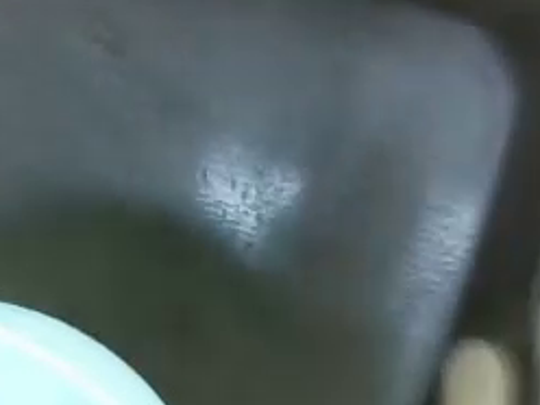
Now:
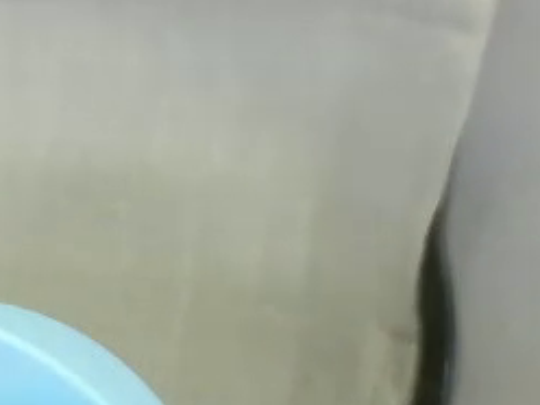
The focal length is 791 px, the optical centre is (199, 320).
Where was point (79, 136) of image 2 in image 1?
[140, 165]
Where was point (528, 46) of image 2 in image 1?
out of view
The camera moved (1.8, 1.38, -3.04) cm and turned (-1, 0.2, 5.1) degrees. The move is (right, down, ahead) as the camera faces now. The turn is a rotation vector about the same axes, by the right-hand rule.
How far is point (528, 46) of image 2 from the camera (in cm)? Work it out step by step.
Match in image 1: out of view, so can't triangulate
Depth by eye ≈ 23.4 cm
